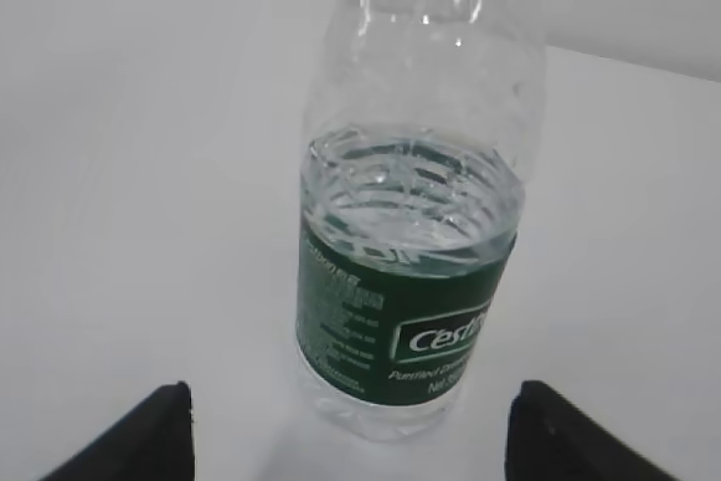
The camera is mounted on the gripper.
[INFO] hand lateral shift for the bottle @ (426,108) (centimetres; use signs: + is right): +5.4
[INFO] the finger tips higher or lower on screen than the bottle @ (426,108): lower
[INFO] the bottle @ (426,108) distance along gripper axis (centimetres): 28.3
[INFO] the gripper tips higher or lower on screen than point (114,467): higher
